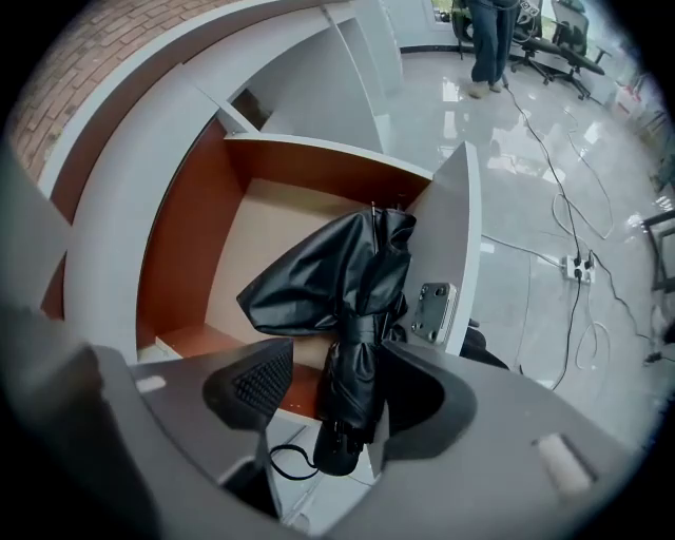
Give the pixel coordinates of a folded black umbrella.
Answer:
(354, 307)

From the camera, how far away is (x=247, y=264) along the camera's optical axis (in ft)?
0.76

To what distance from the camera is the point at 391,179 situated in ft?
0.63

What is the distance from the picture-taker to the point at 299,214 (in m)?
0.25

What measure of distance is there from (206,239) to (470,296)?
1.016 feet

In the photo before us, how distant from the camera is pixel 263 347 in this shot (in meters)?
0.07

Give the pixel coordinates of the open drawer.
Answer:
(189, 243)

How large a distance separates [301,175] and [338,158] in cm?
7.4

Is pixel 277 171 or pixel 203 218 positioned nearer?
pixel 203 218

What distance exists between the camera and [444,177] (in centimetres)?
14.6

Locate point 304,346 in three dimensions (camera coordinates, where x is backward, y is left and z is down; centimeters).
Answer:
(-20.6, 4.6, 11.7)

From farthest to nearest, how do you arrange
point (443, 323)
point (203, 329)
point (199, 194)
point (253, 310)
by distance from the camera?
point (203, 329), point (199, 194), point (253, 310), point (443, 323)

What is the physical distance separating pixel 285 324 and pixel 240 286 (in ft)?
0.48

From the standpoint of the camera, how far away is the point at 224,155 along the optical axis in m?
0.17

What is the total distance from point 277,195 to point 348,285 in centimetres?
21.6

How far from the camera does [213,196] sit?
0.603 ft

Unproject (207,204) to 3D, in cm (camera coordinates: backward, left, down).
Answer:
(-17.6, 17.9, -8.2)

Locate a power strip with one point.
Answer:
[572, 267]

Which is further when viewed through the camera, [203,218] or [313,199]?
[313,199]

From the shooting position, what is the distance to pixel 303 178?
23.7 cm
